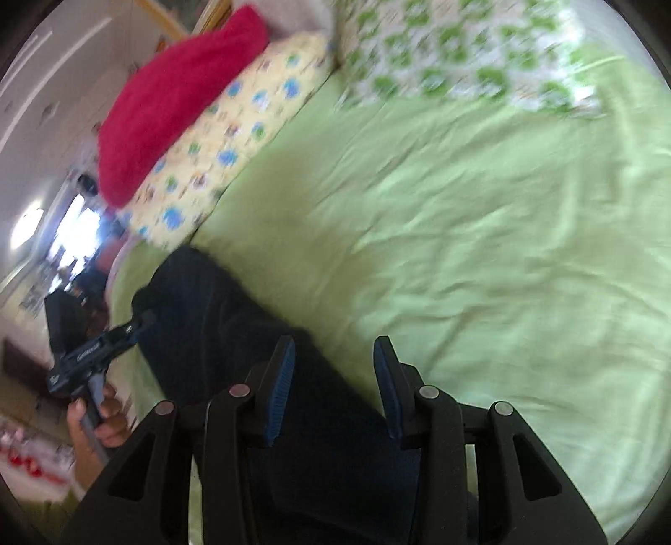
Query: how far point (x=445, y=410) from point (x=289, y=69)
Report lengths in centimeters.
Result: 48.8
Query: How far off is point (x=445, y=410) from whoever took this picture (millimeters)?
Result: 67
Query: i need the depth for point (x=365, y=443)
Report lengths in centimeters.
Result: 11.7
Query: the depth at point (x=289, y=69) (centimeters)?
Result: 33.1
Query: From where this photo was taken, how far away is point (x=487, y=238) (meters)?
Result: 0.146
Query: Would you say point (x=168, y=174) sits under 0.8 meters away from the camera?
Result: yes
